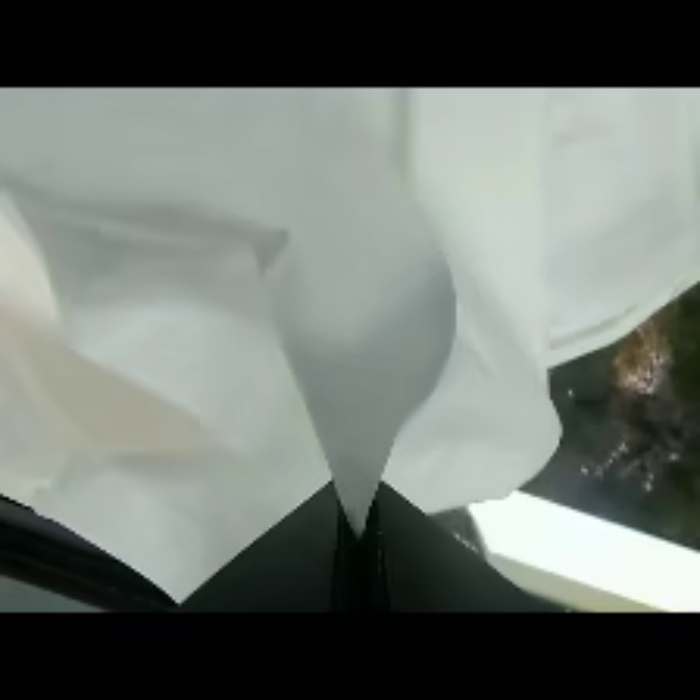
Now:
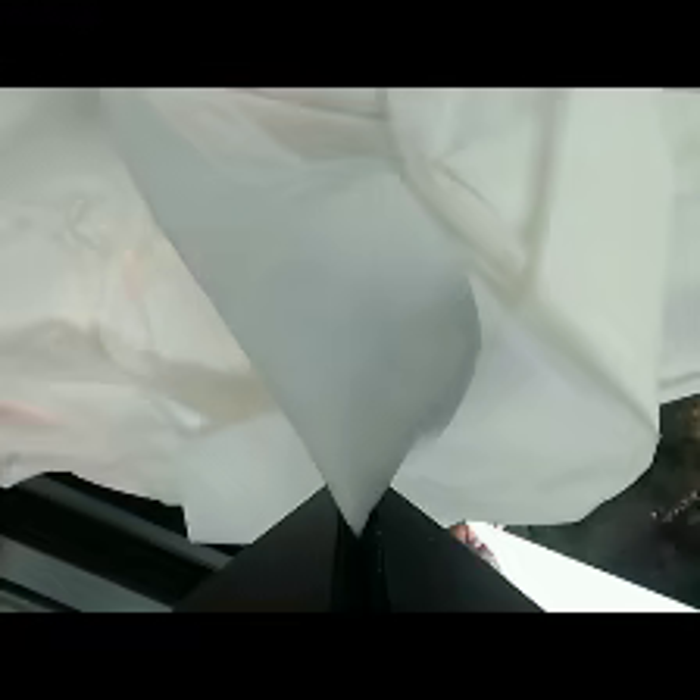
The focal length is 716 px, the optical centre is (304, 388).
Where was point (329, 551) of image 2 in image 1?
on the gripper
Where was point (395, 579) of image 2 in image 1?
on the gripper
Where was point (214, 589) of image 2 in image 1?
on the gripper
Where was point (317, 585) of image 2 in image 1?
on the gripper
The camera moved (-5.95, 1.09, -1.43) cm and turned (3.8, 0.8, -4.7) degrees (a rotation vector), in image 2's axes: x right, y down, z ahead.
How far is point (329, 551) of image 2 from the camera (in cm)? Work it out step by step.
In image 1: it moves with the camera, so can't triangulate
Depth by eye ≈ 12.5 cm
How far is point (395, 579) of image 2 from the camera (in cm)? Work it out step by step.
In image 1: it moves with the camera, so can't triangulate
Depth by eye ≈ 12.1 cm
